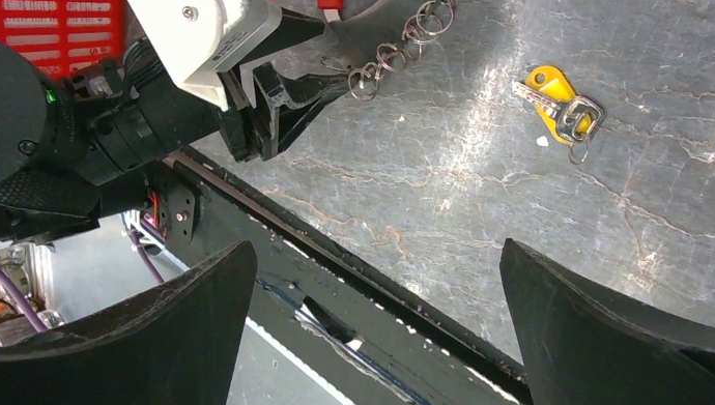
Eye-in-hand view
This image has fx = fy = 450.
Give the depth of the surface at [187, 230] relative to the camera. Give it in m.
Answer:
0.498 m
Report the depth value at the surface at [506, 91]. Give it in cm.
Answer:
26.7 cm
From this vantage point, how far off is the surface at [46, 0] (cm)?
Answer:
40.6 cm
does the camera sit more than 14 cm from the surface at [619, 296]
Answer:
no
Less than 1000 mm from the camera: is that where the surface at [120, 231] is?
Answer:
yes
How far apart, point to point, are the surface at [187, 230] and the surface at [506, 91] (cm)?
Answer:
37.3 cm
